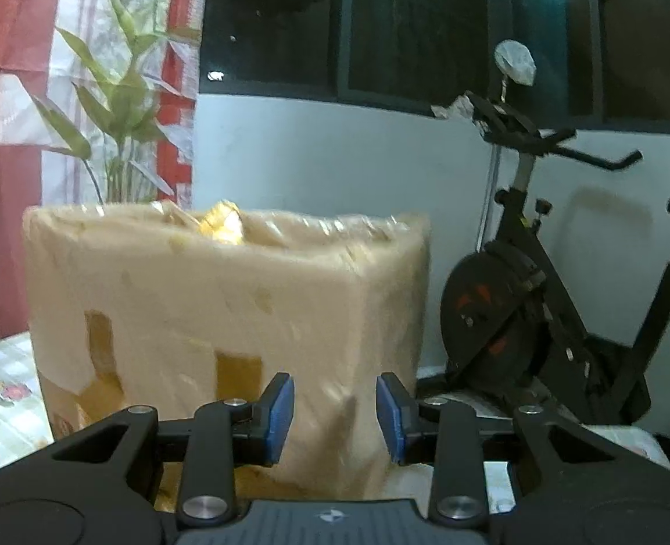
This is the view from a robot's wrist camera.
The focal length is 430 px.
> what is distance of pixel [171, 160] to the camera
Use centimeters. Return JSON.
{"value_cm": 87.6}
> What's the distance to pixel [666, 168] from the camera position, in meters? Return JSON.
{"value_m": 0.960}
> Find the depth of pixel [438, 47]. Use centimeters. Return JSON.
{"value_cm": 162.3}
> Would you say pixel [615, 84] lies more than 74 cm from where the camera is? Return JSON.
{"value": true}
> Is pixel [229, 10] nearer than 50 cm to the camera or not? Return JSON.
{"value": false}
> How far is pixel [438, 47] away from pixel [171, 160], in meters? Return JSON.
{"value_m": 1.297}
